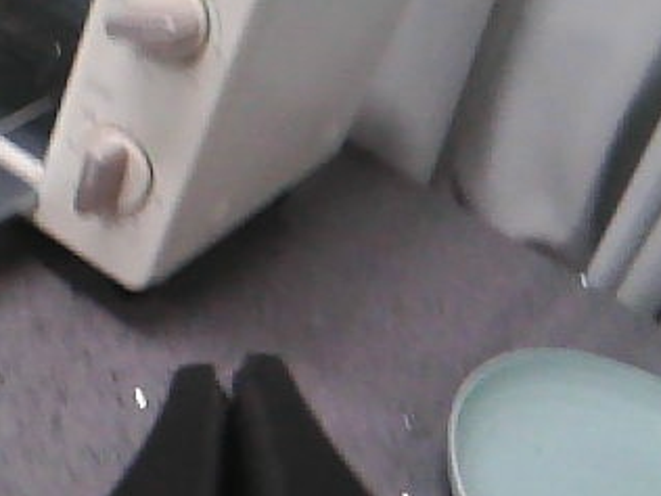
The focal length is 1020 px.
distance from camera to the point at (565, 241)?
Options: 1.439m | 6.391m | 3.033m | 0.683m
0.683m
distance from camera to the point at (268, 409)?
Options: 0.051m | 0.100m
0.100m
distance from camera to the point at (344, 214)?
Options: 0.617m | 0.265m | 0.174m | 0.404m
0.617m
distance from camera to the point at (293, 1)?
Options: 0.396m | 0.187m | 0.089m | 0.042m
0.396m
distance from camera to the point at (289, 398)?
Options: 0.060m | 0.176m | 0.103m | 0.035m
0.103m
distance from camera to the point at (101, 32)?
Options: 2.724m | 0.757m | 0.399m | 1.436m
0.399m
